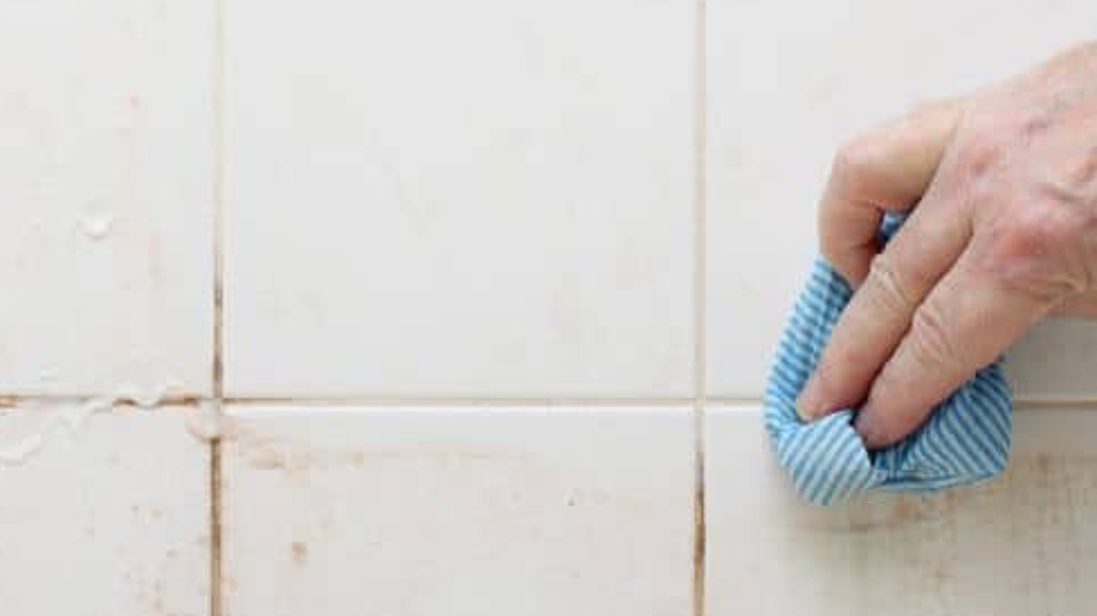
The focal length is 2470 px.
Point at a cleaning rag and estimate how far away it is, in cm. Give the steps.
Location: (839, 444)
Edges: (772, 360), (994, 475)
Size in the image = √((994 − 772)² + (475 − 360)²) = 250 px
Actual size ≈ 7.5 cm
Depth = focal length × actual size ÷ size in the image = 2470 × 7.5 ÷ 250 = 74.1 cm
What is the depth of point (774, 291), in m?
0.77
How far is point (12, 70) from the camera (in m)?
0.77
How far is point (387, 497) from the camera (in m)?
0.77
